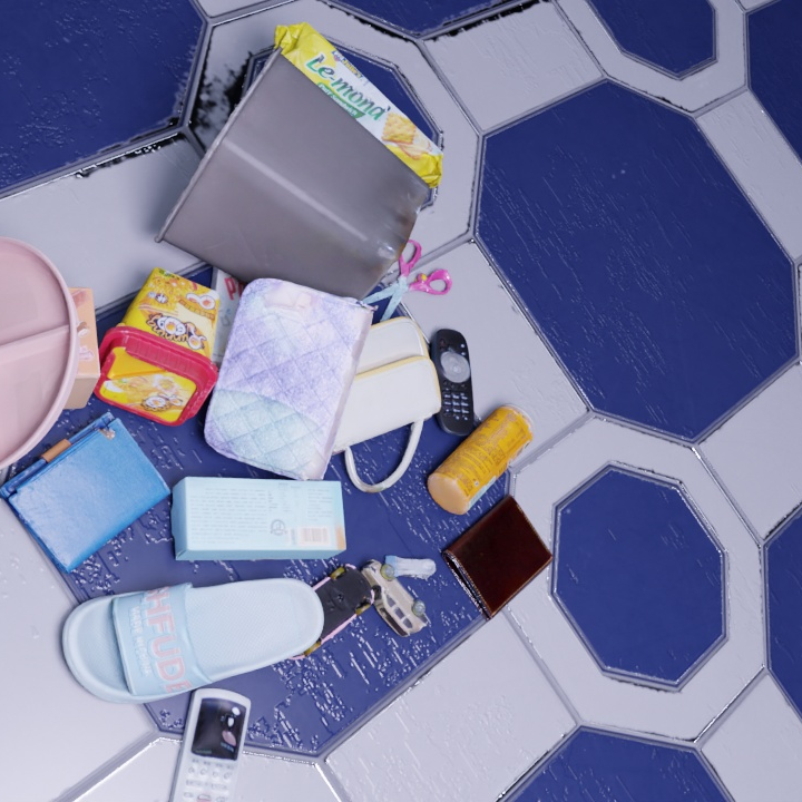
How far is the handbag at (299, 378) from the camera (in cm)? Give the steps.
Edge pixels: (312, 288), (257, 466)
Physical size across the line of sight: about 19.2 cm
Size in the image = sqrt((312 - 257)^2 + (466 - 288)^2) = 186 px
Focal length: about 1020 px
Depth = focal length * physical size / size in the image = 1020 * 19.2 / 186 = 105.3 cm
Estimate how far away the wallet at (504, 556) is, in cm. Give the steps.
Edge pixels: (464, 587), (533, 527)
Physical size across the line of sight: about 10.5 cm
Size in the image = sqrt((533 - 464)^2 + (587 - 527)^2) = 91 px
Depth = focal length * physical size / size in the image = 1020 * 10.5 / 91 = 117.7 cm
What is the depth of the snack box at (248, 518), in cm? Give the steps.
Edge pixels: (171, 519), (345, 519)
Physical size across the line of sight: about 17.8 cm
Size in the image = 345 - 171 = 174 px
Depth = focal length * physical size / size in the image = 1020 * 17.8 / 174 = 104.3 cm
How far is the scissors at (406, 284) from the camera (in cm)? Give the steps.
Edge pixels: (419, 243), (362, 302)
Physical size across the line of sight: about 10.0 cm
Size in the image = sqrt((419 - 362)^2 + (302 - 243)^2) = 82 px
Depth = focal length * physical size / size in the image = 1020 * 10.0 / 82 = 124.4 cm
